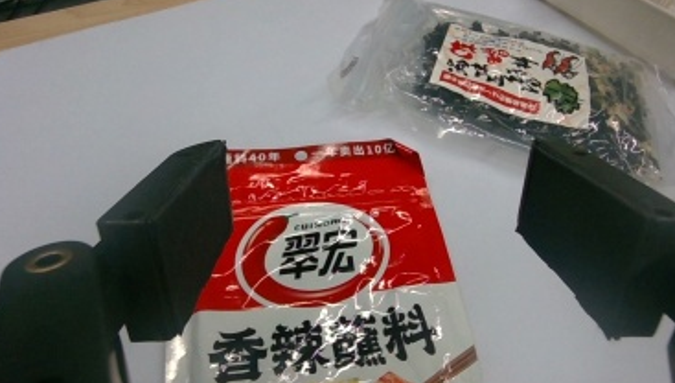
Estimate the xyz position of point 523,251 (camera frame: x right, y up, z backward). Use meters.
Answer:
(0.116, -0.037, -0.246)

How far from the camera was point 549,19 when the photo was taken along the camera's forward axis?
16.29 inches

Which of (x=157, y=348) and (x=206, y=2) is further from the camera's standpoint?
(x=206, y=2)

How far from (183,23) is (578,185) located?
0.37 m

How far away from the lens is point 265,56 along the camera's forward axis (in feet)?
1.12

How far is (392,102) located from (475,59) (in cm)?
8.6

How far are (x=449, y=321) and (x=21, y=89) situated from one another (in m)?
0.34

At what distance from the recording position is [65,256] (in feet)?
0.22

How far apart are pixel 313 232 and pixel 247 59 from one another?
179 millimetres

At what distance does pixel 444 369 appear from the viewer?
0.640 ft

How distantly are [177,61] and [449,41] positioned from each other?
9.01 inches

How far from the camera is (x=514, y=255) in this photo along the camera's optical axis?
24.5 cm

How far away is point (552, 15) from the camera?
419 millimetres

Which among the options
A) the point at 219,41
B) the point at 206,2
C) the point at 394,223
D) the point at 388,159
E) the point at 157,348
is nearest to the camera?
the point at 157,348

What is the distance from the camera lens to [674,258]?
0.07 m

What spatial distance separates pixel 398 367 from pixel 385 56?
9.41 inches

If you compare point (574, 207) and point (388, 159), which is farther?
point (388, 159)

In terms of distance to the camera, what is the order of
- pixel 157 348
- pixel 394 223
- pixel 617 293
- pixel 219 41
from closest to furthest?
pixel 617 293, pixel 157 348, pixel 394 223, pixel 219 41

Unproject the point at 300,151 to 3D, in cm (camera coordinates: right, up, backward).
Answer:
(-2.4, 2.6, -26.0)

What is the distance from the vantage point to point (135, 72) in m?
0.32

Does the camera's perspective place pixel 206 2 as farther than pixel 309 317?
Yes

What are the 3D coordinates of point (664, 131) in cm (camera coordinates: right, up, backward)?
(25.7, 4.7, -30.0)

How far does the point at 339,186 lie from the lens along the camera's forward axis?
252 millimetres
